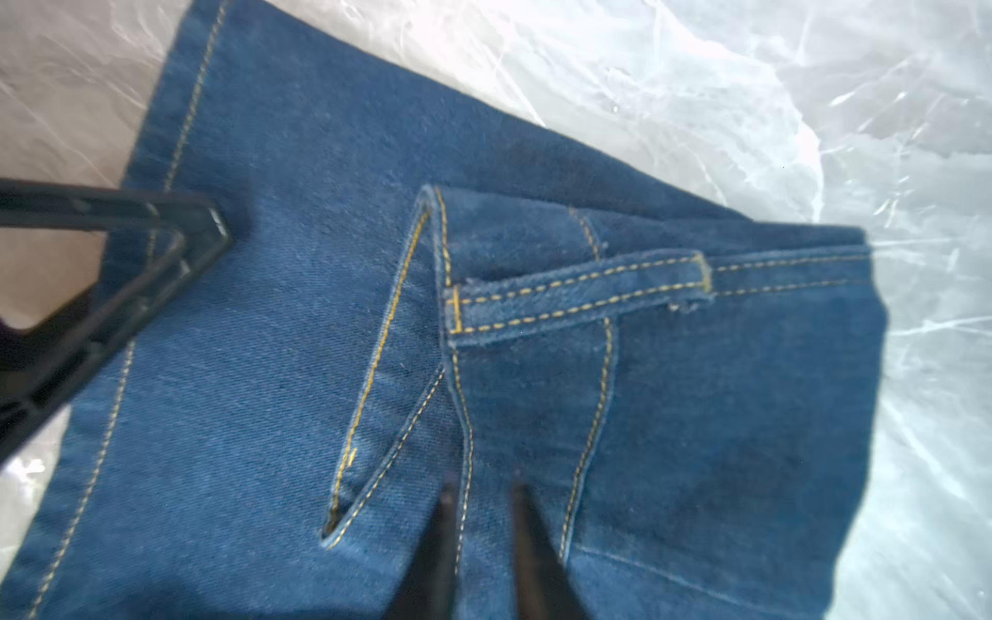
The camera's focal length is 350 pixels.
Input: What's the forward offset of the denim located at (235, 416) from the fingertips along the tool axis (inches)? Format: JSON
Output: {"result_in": 1.3}
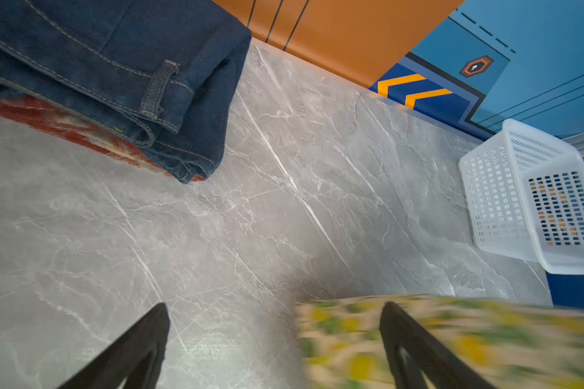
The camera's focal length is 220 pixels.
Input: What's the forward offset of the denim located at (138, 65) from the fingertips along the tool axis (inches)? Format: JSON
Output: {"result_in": 5.9}
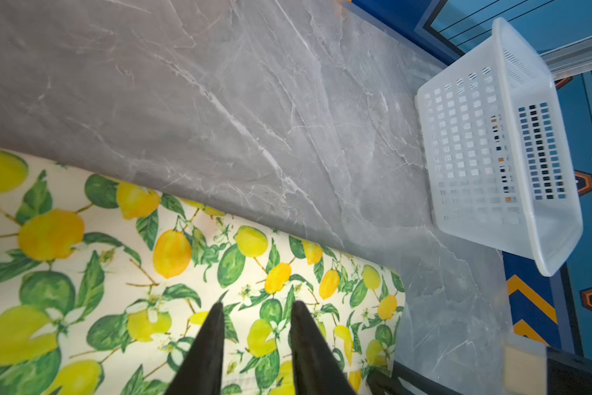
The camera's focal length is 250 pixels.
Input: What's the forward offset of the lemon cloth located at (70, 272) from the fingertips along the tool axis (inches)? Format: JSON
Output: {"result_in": 0.9}
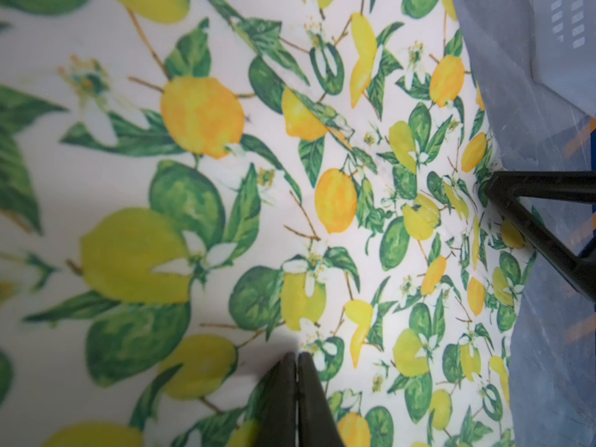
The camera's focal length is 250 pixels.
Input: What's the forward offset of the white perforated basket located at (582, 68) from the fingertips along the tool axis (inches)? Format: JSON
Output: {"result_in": 7.9}
